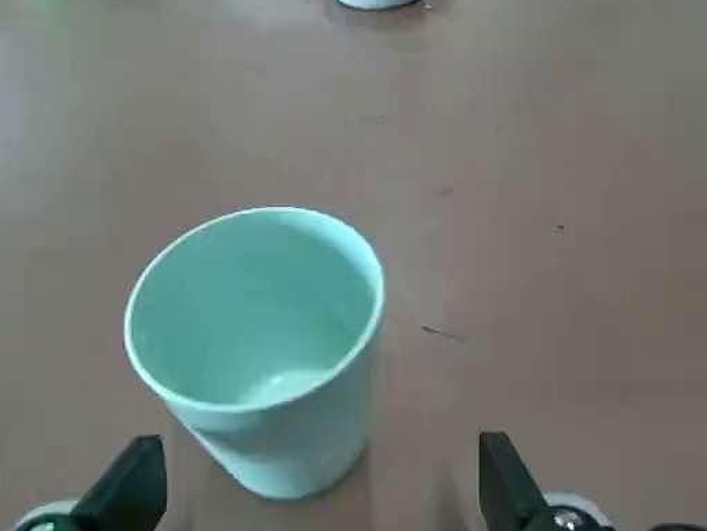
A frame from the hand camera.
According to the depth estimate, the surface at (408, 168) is 337 mm from the camera.
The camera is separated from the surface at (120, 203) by 330 mm.
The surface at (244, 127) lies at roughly 386 mm from the camera.
